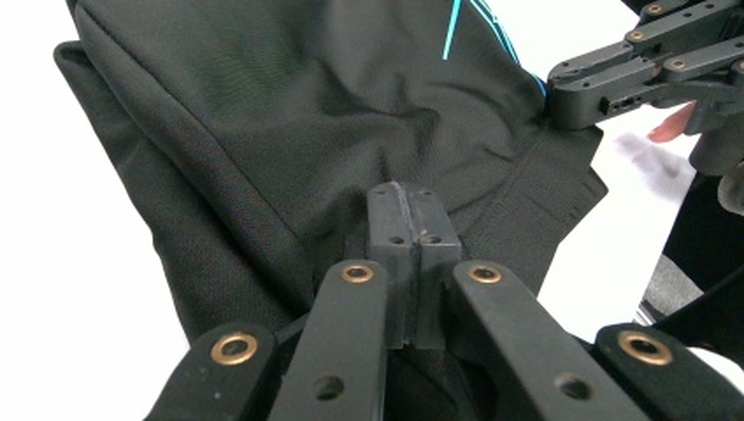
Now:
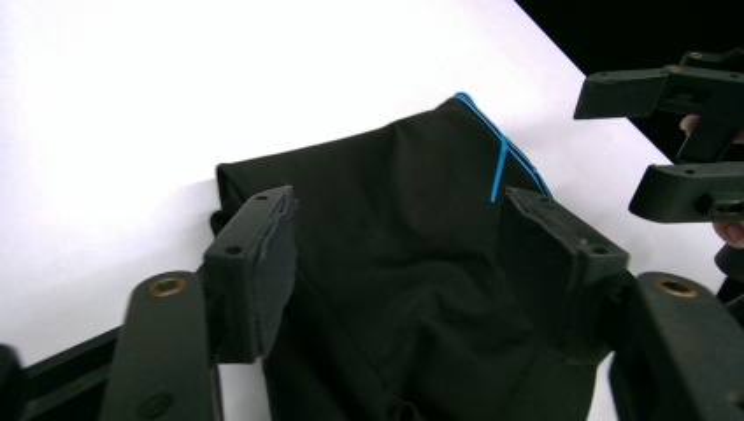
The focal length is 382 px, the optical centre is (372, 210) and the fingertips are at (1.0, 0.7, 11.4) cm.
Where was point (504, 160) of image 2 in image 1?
[458, 9]
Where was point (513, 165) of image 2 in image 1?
[469, 15]
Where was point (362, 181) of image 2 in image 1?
[283, 22]
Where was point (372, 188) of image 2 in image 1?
[298, 32]
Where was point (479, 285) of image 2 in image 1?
[428, 148]
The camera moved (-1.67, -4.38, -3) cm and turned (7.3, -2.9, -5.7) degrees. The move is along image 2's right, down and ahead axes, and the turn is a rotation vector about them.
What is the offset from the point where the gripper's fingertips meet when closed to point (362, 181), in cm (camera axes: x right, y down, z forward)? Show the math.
In image 1: (283, 22)
Lens distortion: small
With the camera's turn undone = (283, 22) rotated by (-7.3, 2.9, 5.7) degrees = (323, 74)
Parallax in y = 74 - 181 = -107 px
Pixels from centre = 74 - 210 = -136 px
Depth = (focal length * move down - pixels from centre * move ahead) / parallax = (382 * (-4.38) - (-136) * (-3)) / (-107) = (-1673.16 - 408) / (-107) = -2081.16 / (-107) = 19.5 cm
Right of the camera = (x - centre x) * depth / focal length = (362 - 372) * 19.5 / 382 = -0.5 cm
Down from the camera = (y - centre y) * depth / focal length = (181 - 210) * 19.5 / 382 = -1.5 cm
From the fingertips = (right, down, depth) - fingertips = (-0.5, -1.5, 19.5) - (1.0, 0.7, 11.4) = (-1.5, -2.2, 8.1) cm
Between the fingers? no
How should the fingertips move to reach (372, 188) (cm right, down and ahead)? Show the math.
In image 1: (298, 32)
Lens distortion: small
With the camera's turn undone = (298, 32) rotated by (-7.3, 2.9, 5.7) degrees = (336, 84)
Parallax in y = 84 - 188 = -104 px
Pixels from centre = 84 - 210 = -126 px
Depth = (focal length * move down - pixels from centre * move ahead) / parallax = (382 * (-4.38) - (-126) * (-3)) / (-104) = (-1673.16 - 378) / (-104) = -2051.16 / (-104) = 19.7 cm
Right of the camera = (x - centre x) * depth / focal length = (372 - 372) * 19.7 / 382 = 0.0 cm
Down from the camera = (y - centre y) * depth / focal length = (188 - 210) * 19.7 / 382 = -1.1 cm
From the fingertips = (right, down, depth) - fingertips = (0.0, -1.1, 19.7) - (1.0, 0.7, 11.4) = (-1.0, -1.8, 8.3) cm
Between the fingers? no
